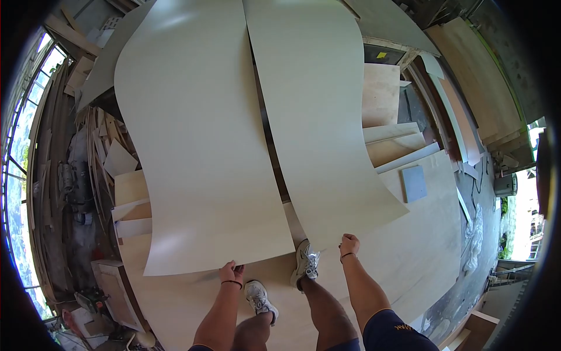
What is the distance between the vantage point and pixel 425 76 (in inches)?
53.06

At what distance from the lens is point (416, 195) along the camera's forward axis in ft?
2.790

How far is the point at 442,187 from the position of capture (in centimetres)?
86.8

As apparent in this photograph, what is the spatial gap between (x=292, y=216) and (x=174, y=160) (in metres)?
0.578

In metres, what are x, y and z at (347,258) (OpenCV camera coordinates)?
(0.227, 0.271, 0.494)

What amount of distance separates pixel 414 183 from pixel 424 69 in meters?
1.683

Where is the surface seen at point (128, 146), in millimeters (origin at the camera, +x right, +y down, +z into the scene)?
(-1301, -234, 1189)

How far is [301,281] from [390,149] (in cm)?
95.2

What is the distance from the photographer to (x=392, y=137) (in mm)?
1087

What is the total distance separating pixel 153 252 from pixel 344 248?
2.704ft

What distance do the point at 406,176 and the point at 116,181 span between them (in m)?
2.004

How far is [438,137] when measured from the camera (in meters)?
1.369

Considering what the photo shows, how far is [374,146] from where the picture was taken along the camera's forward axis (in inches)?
40.25

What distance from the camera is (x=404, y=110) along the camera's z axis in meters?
1.464

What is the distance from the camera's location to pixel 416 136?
106.3 cm

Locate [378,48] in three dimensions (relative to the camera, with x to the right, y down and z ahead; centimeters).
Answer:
(67.9, -82.2, 82.7)

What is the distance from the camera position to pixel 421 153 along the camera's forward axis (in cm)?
92.3

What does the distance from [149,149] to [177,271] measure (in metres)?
0.581
